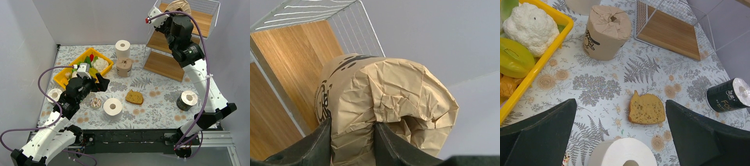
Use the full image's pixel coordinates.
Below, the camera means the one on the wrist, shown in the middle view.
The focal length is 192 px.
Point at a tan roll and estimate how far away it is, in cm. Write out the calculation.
Pixel: (393, 94)
Edge pixels: (331, 139), (435, 77)
Apparent size = √((435 − 331)² + (139 − 77)²) = 121 px
Actual size ≈ 8.3 cm
Distance = focal length × actual size ÷ apparent size = 192 × 8.3 ÷ 121 = 13.2 cm
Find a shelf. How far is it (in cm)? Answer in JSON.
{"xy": [291, 50], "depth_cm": 22.7}
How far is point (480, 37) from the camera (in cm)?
47.5
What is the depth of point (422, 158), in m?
0.072
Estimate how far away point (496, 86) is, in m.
0.492
